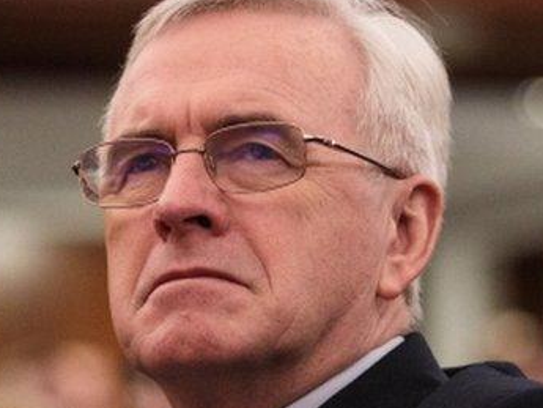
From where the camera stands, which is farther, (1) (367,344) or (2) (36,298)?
(2) (36,298)

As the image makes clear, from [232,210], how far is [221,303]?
14 cm

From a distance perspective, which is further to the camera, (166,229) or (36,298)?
(36,298)

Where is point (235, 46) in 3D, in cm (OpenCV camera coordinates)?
(-4, -16, 426)

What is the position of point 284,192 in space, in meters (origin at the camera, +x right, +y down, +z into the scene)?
(0.01, -0.01, 4.14)

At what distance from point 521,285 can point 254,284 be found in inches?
767

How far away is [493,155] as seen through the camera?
19.9m

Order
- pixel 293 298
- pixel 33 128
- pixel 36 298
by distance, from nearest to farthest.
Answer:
pixel 293 298, pixel 33 128, pixel 36 298

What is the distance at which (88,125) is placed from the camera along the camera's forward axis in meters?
16.4

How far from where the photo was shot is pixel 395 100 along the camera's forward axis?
4.39m

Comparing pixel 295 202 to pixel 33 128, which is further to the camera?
pixel 33 128

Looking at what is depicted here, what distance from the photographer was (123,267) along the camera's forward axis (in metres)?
4.25

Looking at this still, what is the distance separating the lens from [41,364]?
14.0m

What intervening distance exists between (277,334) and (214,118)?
24 centimetres

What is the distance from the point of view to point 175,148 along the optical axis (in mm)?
4197

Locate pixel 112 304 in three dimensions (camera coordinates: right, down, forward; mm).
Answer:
(-159, 101, 4324)

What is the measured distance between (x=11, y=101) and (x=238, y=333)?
11.3 meters

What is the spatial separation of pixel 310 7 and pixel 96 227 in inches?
654

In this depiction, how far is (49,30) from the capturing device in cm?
1189

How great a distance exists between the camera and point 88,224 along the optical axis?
21.1m

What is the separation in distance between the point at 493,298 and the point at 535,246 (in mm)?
637

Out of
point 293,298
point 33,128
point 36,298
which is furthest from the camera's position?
point 36,298

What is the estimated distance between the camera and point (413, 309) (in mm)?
4526
